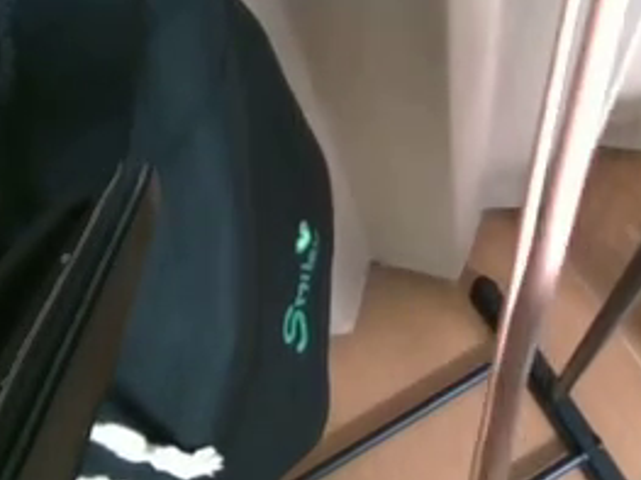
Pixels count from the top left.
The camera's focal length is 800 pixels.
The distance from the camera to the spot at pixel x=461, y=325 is 46.8 inches.
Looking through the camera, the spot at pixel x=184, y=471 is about 14.4 inches away.
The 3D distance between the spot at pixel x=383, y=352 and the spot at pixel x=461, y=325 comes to 4.8 inches.
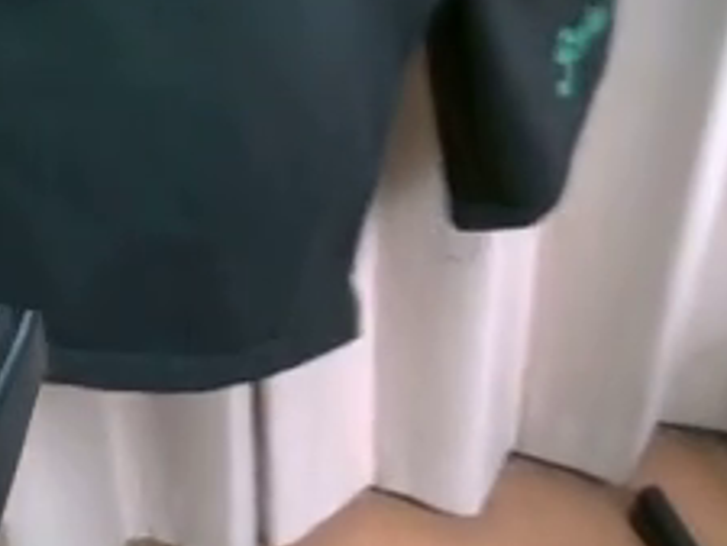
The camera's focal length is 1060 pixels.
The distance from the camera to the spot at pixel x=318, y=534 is 44.9 inches.
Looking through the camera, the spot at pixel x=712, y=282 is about 45.5 inches away.
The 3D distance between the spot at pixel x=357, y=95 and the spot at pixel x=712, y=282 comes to 32.6 inches.
